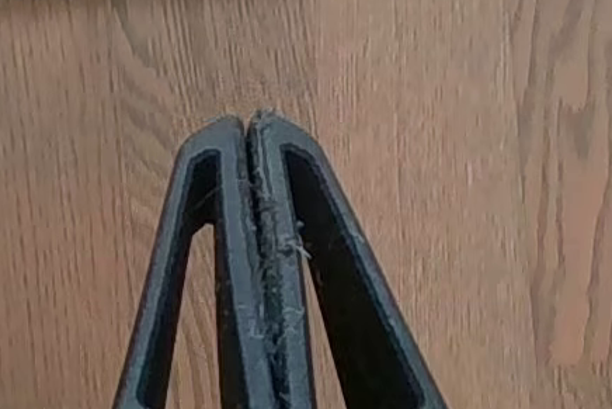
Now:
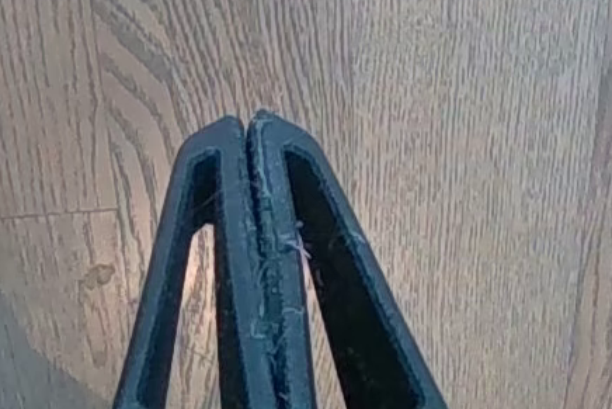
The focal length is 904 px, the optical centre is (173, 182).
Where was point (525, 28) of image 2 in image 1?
[463, 246]
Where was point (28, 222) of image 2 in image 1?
[73, 408]
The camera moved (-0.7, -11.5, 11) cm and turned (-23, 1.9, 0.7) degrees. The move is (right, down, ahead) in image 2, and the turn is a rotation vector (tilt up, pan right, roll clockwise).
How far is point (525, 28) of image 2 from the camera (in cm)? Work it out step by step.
In image 1: (463, 246)
Lens distortion: small
Corrected for the turn = (463, 246) rotated by (23, -1.9, -0.7) degrees = (443, -131)
Shift in y = -131 - 28 = -159 px
Pixels from centre = -131 - 182 = -313 px
Depth = (focal length * move down - pixels from centre * move ahead) / shift = (904 * (-11.5) - (-313) * 11) / (-159) = (-10396 - (-3443)) / (-159) = -6953 / (-159) = 43.7 cm
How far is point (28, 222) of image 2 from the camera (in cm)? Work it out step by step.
In image 1: (73, 408)
Lens distortion: small
Corrected for the turn = (73, 408) rotated by (23, -1.9, -0.7) degrees = (45, 41)
Shift in y = 41 - 222 = -181 px
Pixels from centre = 41 - 182 = -141 px
Depth = (focal length * move down - pixels from centre * move ahead) / shift = (904 * (-11.5) - (-141) * 11) / (-181) = (-10396 - (-1551)) / (-181) = -8845 / (-181) = 48.9 cm
